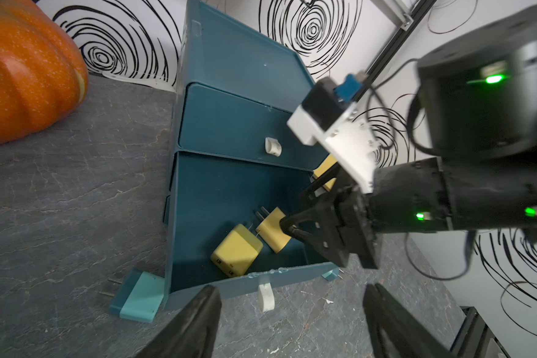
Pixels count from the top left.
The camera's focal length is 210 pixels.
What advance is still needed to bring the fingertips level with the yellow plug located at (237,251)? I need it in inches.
4.3in in the pointing direction.
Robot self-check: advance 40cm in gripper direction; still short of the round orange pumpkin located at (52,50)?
Nope.
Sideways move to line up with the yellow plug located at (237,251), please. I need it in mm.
Best guess: 61mm to the left.
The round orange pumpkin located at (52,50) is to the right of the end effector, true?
Nope.
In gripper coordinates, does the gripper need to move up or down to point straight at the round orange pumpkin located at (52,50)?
Shift up.
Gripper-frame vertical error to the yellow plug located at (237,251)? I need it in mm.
Move 88mm down.
